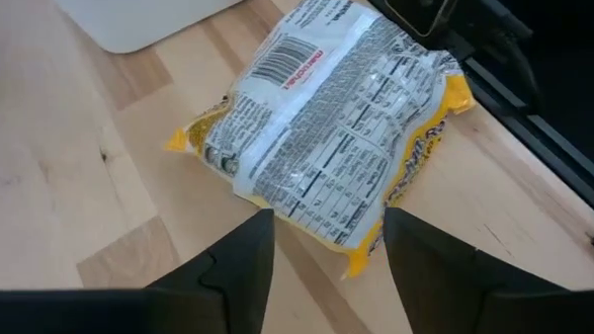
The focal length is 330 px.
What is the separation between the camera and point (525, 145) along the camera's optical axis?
0.598 feet

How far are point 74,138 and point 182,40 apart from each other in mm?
90

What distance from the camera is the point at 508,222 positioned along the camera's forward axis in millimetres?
164

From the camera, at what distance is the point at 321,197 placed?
0.14 meters

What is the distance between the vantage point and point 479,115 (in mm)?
189

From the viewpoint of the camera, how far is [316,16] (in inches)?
6.60

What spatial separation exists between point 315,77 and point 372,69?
27 millimetres

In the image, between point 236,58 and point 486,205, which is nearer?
point 486,205

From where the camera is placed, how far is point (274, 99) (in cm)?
14.7

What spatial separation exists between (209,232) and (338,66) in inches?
4.08

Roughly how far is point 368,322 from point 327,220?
5.5 cm

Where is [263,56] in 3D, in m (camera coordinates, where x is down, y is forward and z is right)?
(-0.055, 0.164, -0.017)

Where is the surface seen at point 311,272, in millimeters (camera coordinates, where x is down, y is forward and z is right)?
(51, 159, 7)

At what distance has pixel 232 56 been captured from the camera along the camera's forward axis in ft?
0.70

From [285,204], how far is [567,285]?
140 millimetres

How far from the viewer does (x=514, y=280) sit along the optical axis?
0.06 metres

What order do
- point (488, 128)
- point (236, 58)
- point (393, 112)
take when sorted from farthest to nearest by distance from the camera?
point (236, 58)
point (488, 128)
point (393, 112)

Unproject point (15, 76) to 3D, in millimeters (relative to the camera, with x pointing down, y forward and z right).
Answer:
(-59, 214, -182)

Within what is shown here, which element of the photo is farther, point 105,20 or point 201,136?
point 105,20

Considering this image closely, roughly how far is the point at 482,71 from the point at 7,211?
0.916 ft

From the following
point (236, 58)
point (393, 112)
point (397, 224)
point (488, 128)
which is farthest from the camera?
point (236, 58)

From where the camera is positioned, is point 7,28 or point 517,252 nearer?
point 517,252

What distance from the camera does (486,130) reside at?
18.5cm
